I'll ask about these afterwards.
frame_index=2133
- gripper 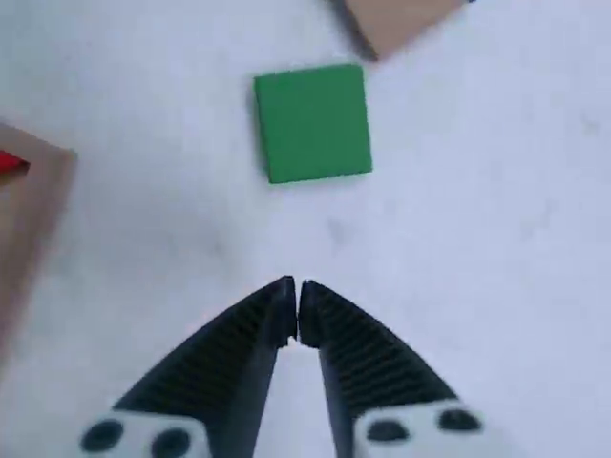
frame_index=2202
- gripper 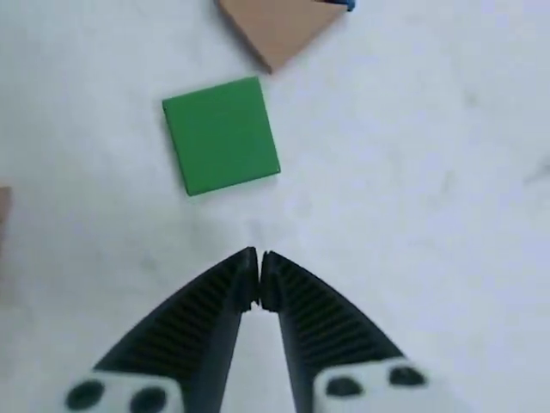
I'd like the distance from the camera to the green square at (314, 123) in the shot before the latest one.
Maybe 14.3 cm.
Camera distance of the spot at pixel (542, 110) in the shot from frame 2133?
That's 15.7 cm.
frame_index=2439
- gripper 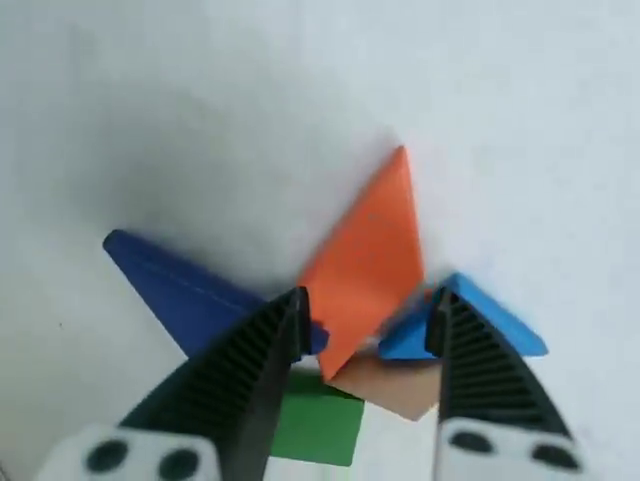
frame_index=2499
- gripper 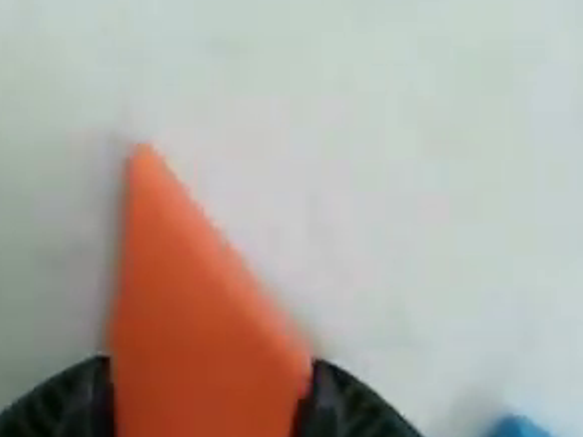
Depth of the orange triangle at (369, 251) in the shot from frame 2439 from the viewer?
Around 11.8 cm.
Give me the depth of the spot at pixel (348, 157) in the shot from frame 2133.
It's about 14.5 cm away.
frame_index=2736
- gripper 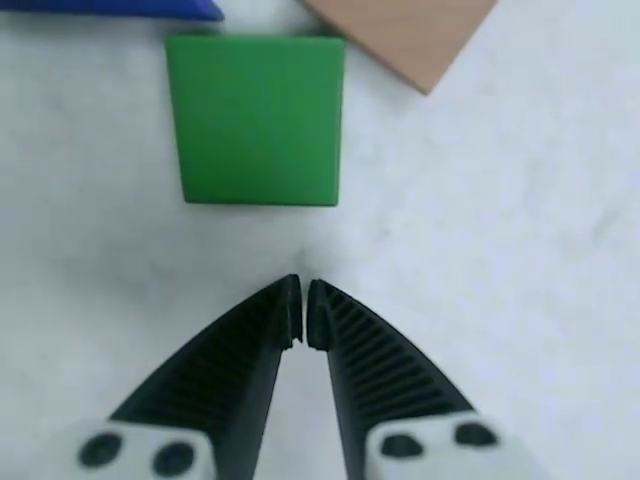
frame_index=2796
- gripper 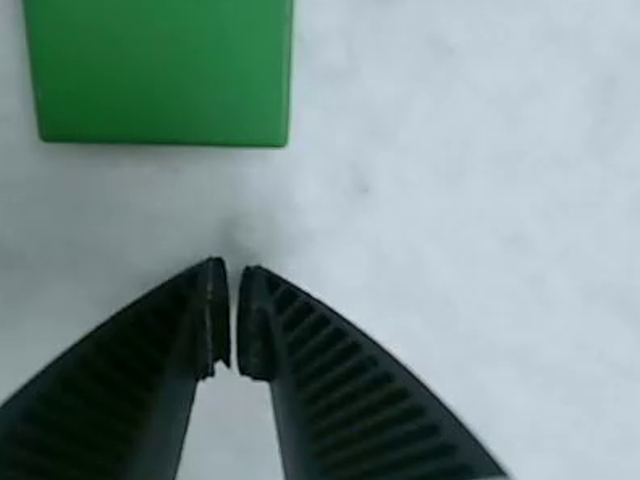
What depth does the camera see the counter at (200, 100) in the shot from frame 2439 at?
The depth is 10.6 cm.
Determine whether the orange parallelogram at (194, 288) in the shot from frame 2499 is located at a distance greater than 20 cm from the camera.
no
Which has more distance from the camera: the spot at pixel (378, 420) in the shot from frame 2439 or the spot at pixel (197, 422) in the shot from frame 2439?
The spot at pixel (378, 420) in the shot from frame 2439 is deeper.
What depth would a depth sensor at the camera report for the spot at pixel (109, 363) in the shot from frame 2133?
Looks like 16.6 cm.
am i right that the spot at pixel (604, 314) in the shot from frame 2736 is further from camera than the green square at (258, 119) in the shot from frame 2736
yes
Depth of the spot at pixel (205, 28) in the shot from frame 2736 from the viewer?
Depth: 9.8 cm.
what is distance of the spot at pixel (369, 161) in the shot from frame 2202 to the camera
Its depth is about 15.4 cm.
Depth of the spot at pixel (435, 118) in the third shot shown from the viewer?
It's 10.5 cm away.
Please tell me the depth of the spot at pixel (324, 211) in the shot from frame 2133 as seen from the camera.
15.9 cm.
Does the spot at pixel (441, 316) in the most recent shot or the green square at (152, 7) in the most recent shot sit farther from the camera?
I'd go with the spot at pixel (441, 316) in the most recent shot.
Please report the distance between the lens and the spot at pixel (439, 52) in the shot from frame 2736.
Looks like 9.5 cm.
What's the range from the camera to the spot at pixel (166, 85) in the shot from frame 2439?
10.5 cm, roughly.
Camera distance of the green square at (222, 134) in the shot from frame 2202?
Around 13.9 cm.
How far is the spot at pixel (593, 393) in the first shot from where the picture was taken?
17.8 cm, roughly.
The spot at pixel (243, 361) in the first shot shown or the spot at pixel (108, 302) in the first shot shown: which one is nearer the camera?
The spot at pixel (243, 361) in the first shot shown.
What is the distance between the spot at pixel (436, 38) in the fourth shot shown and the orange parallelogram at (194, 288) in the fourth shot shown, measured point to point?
4.1 cm or so.
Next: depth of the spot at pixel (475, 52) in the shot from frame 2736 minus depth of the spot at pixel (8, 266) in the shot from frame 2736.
Just about -2.1 cm.
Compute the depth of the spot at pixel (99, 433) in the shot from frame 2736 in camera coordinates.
7.2 cm, roughly.
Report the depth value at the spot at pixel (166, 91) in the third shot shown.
That's 10.5 cm.
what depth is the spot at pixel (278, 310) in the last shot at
That's 11.4 cm.
